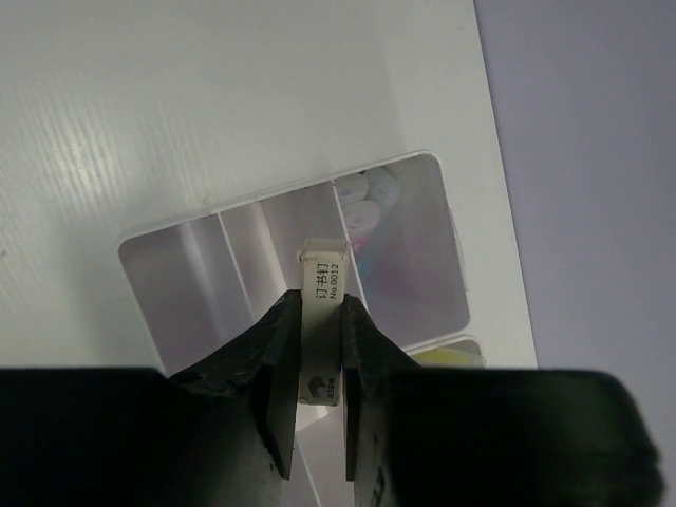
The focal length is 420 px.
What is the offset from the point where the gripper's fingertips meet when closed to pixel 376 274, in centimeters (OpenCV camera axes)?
(3.1, -0.6, 11.7)

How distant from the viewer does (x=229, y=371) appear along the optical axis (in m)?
0.079

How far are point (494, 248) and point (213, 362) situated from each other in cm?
37.8

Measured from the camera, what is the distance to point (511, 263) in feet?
1.403

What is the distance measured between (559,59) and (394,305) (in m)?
0.251

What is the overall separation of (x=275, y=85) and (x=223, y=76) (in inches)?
1.44

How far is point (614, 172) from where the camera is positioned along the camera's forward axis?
1.069 feet

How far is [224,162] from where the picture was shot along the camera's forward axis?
0.280m

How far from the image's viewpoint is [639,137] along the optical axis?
0.302 m

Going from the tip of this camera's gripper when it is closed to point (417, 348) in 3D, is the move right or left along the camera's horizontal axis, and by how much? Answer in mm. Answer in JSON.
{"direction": "right", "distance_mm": 47}

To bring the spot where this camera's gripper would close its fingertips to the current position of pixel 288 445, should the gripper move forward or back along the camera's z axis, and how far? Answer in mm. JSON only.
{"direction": "back", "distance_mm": 44}

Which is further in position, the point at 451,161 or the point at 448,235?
the point at 451,161

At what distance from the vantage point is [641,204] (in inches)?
12.51

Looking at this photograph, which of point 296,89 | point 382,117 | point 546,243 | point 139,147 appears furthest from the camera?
point 546,243

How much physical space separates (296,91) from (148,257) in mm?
155

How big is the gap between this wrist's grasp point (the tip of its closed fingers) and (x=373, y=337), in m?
0.051

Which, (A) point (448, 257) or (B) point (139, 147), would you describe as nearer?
(A) point (448, 257)

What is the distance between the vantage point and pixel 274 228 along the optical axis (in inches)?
11.07

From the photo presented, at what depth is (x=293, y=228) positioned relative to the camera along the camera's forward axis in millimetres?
251

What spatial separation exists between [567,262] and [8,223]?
43.2 centimetres

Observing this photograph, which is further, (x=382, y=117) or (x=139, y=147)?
(x=382, y=117)

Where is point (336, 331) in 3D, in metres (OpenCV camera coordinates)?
(-0.001, 0.024, 0.138)

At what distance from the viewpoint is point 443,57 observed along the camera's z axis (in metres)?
0.363

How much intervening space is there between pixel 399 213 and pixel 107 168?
0.578 feet

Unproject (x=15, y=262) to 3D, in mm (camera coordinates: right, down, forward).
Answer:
(-181, 3, 229)

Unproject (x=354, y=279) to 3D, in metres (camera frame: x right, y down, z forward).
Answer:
(0.008, 0.011, 0.207)

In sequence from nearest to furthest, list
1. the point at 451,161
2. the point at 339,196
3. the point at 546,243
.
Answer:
the point at 339,196 < the point at 451,161 < the point at 546,243
